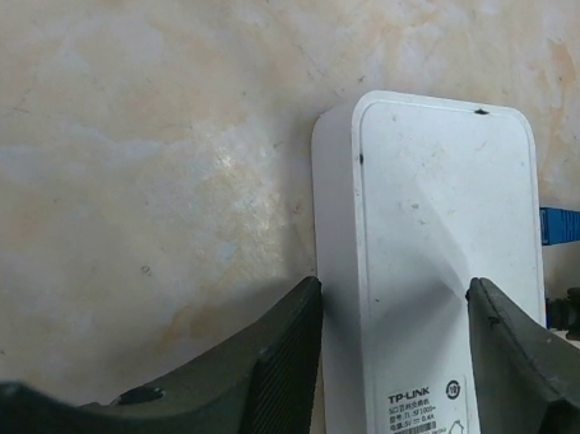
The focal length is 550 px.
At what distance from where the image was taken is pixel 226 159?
0.15 m

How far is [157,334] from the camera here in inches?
5.43

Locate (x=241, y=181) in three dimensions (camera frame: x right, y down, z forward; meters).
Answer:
(-0.012, -0.009, 0.149)

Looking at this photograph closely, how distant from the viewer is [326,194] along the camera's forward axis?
0.15 meters

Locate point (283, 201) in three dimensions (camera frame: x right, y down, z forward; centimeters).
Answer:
(-0.1, -0.4, 15.3)

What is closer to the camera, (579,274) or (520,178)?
(520,178)

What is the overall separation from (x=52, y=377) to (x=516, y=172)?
0.13m

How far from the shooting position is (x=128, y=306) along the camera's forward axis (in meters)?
0.14

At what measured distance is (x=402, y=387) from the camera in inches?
5.44

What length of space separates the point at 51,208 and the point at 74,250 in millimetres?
10

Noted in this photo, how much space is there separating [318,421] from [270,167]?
0.234ft

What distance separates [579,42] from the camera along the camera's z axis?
0.698 ft

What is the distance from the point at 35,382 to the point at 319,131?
0.09 m

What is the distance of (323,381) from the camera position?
0.15 metres

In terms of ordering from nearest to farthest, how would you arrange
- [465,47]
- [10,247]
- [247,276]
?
[10,247], [247,276], [465,47]

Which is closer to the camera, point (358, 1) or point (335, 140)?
point (335, 140)

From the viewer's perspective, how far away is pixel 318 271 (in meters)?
0.15

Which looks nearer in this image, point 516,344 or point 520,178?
point 516,344

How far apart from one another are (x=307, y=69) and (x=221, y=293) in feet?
0.22

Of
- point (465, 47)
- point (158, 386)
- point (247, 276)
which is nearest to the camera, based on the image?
point (158, 386)

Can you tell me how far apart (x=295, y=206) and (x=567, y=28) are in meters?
0.15

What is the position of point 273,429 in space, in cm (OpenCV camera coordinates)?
(-0.2, 3.3, 8.8)

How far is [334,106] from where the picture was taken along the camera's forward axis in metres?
0.16
